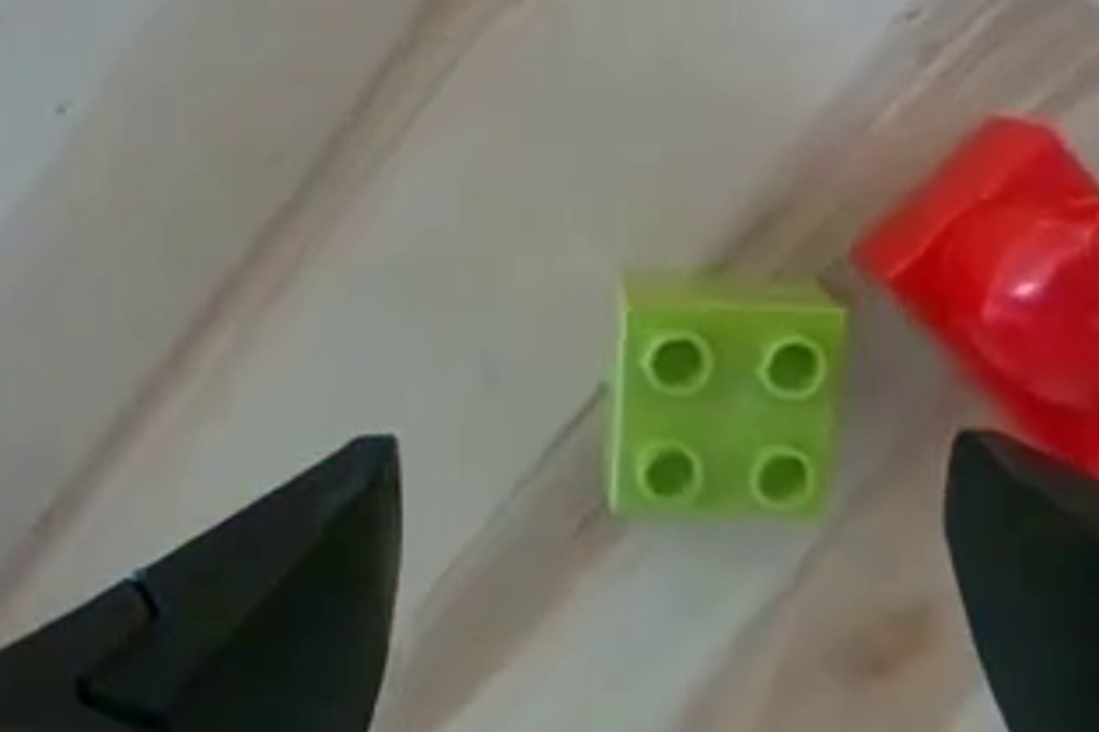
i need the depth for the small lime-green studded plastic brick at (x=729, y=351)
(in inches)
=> Looks like 6.3 inches.
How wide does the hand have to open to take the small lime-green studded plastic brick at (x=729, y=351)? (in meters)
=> Maybe 0.032 meters.
